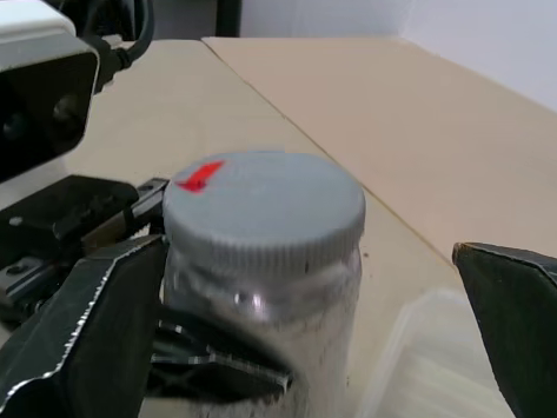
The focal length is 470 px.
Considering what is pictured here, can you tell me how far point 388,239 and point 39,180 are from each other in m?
0.251

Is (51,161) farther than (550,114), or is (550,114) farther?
(550,114)

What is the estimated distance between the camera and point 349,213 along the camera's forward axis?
108mm

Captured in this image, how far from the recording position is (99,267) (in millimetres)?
75

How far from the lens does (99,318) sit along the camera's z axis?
66 mm

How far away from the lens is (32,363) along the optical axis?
58 mm

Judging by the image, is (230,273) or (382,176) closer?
(230,273)

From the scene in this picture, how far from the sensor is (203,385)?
0.113 meters

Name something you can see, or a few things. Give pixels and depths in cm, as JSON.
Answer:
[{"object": "grey lid", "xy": [265, 210], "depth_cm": 10.7}]

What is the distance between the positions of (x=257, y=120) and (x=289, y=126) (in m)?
0.035

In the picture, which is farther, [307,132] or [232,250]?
[307,132]

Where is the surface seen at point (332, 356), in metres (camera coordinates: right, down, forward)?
(0.014, 0.039, 0.122)

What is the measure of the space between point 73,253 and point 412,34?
764 millimetres

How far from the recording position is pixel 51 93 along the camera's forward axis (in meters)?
0.129

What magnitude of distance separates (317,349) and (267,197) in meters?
0.040

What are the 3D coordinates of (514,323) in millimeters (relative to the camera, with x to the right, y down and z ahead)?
(41, 20, 80)

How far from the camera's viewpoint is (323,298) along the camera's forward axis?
4.21 inches

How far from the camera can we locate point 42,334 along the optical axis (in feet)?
0.203
